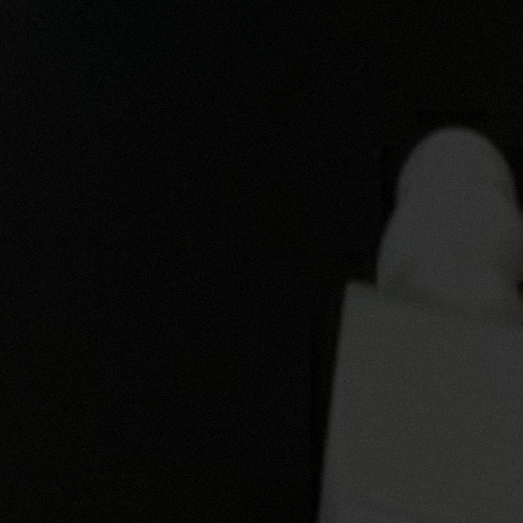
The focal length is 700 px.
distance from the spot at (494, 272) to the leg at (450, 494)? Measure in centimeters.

2.6cm

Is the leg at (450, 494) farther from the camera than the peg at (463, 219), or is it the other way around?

the peg

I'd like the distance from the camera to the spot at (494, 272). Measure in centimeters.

10.1cm

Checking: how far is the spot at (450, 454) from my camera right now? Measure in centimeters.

8.5cm

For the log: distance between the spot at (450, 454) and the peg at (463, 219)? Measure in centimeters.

2.7cm

